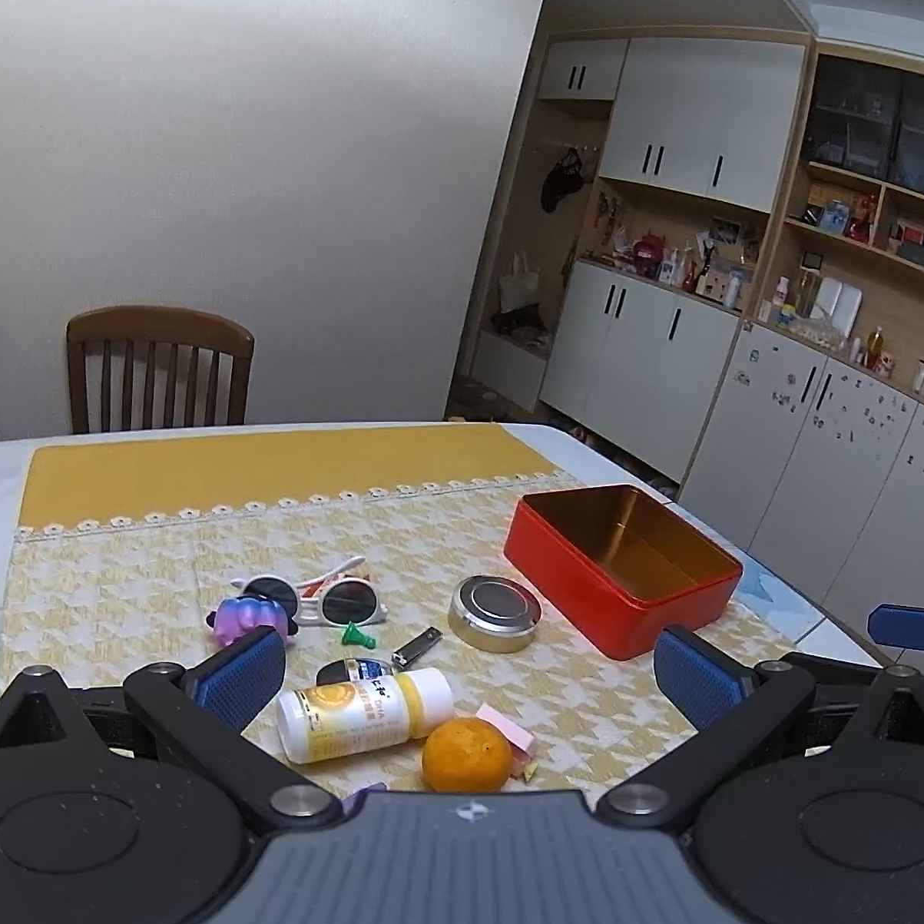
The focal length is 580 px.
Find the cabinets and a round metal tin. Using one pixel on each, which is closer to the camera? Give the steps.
Cabinets: at (860, 412), depth ≈ 174.5 cm
Round metal tin: at (495, 613), depth ≈ 45.9 cm
Compare the depths: 45.9 < 174.5
Answer: round metal tin
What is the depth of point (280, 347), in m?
1.341
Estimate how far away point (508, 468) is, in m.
0.776
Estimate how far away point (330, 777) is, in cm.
31.3
